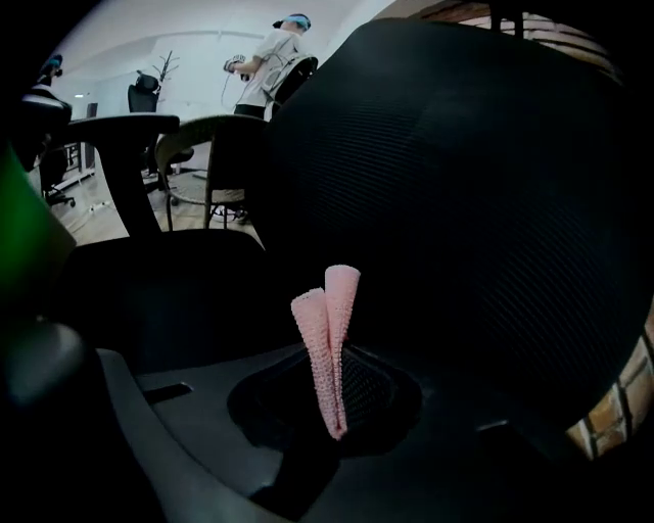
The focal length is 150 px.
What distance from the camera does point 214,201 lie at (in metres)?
0.493

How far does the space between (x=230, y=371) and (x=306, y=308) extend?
5.4cm

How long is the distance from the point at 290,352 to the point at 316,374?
2.7cm

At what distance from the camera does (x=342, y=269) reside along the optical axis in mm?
107

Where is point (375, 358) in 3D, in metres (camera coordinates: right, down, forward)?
(0.024, 0.052, 0.072)

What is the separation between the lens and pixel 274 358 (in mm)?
72

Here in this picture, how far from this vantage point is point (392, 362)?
2.59 inches

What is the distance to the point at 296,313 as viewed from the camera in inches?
3.68

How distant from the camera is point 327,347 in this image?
0.305ft

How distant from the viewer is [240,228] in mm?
1088

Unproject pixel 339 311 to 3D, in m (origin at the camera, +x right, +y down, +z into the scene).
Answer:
(0.007, 0.033, 0.100)

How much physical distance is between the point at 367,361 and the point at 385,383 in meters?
0.017

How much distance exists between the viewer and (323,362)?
0.088m

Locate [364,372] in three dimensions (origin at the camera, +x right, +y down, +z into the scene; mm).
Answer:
(18, 59, 71)

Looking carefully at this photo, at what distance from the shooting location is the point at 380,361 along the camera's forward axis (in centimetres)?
6.9
